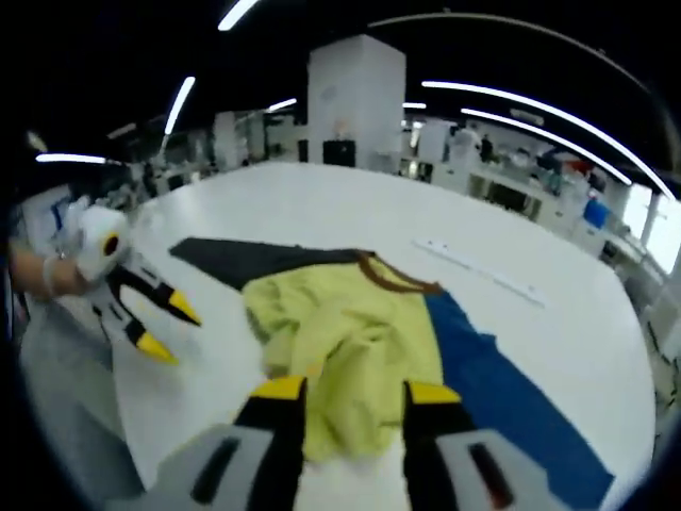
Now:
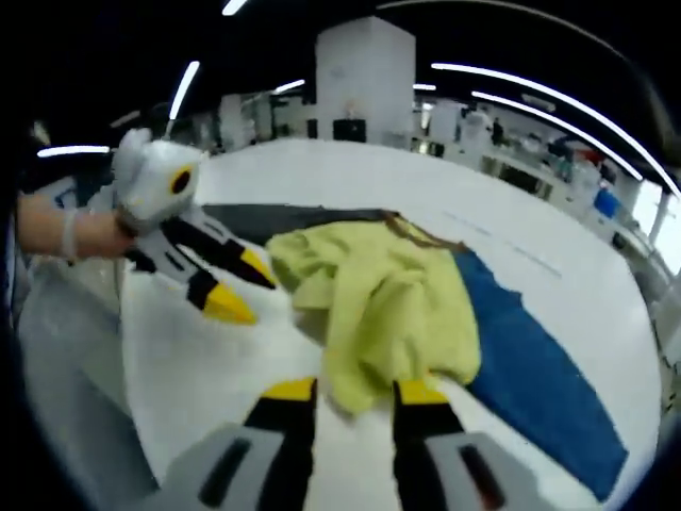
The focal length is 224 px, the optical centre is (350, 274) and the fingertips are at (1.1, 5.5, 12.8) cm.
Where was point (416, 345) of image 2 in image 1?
[370, 407]
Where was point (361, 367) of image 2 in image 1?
[323, 420]
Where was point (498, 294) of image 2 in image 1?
[470, 339]
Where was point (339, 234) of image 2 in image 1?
[310, 281]
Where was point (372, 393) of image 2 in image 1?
[334, 444]
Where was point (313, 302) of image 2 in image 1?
[279, 358]
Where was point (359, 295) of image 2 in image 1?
[319, 353]
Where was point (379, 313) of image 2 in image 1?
[338, 373]
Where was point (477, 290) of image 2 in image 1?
[447, 336]
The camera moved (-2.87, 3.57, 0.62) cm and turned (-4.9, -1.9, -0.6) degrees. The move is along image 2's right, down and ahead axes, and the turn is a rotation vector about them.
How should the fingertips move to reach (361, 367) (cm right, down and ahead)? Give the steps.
Same point in image 1: (323, 420)
Lens distortion: too large to triangulate
Depth by eye ≈ 15.9 cm
Right of the camera ≈ 0.8 cm
Down from the camera ≈ 7.1 cm
From the fingertips = (right, down, depth) − fingertips = (0.8, 7.1, 15.9) − (1.1, 5.5, 12.8) = (-0.3, 1.6, 3.1) cm
Is that point where the fingertips would close? no
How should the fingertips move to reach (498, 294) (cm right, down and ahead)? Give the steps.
Same point in image 1: (470, 339)
Lens distortion: too large to triangulate
Depth by eye ≈ 22.5 cm
Right of the camera ≈ 17.6 cm
Down from the camera ≈ 2.4 cm
From the fingertips = (right, down, depth) − fingertips = (17.6, 2.4, 22.5) − (1.1, 5.5, 12.8) = (16.5, -3.1, 9.7) cm
Is that point where the fingertips would close? no
